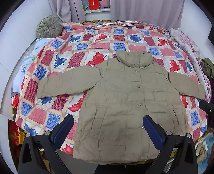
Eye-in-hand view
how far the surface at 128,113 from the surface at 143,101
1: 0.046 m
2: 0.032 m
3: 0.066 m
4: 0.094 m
4
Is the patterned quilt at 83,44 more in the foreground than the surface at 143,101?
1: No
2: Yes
1
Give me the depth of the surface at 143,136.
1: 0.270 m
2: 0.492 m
1
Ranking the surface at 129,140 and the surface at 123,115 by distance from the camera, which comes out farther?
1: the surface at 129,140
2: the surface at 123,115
2
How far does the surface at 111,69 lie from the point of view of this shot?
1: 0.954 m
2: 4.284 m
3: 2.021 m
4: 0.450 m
4
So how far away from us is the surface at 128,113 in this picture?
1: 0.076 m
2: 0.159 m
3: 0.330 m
3
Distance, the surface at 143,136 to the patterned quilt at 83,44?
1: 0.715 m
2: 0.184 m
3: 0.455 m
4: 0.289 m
1
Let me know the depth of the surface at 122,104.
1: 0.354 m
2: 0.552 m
1
